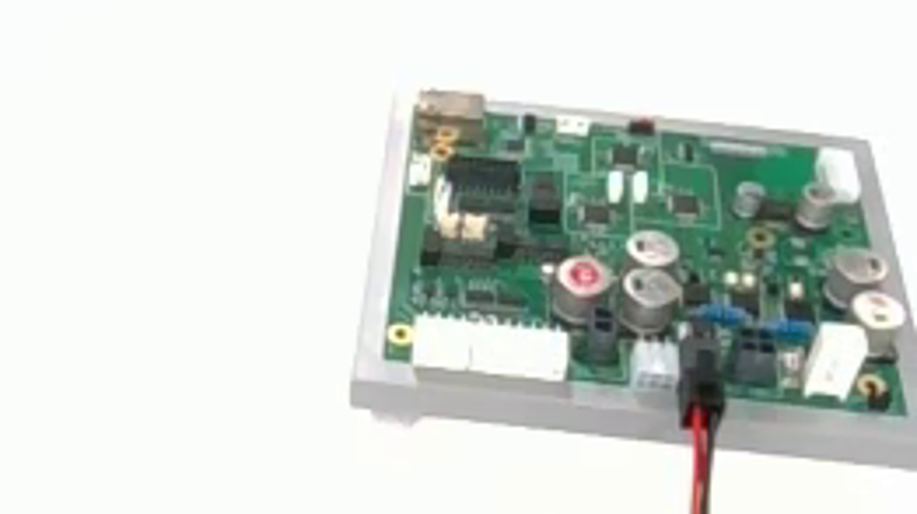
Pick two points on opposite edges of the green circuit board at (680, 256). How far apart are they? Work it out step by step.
Real span ≈ 17.6 cm
Edges: (401, 223), (891, 282)
Apparent span = sqrt((891 - 401)^2 + (282 - 223)^2) = 494 px
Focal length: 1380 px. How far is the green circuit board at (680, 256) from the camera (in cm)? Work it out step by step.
Distance from the camera = focal length * real span / apparent span = 1380 * 17.6 / 494 = 49.2 cm
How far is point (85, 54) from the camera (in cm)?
81.0
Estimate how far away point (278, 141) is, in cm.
76.8
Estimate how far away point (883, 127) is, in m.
0.81
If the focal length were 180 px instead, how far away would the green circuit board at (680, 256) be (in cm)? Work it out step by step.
Distance from the camera = focal length * real span / apparent span = 180 * 17.6 / 494 = 6.4 cm
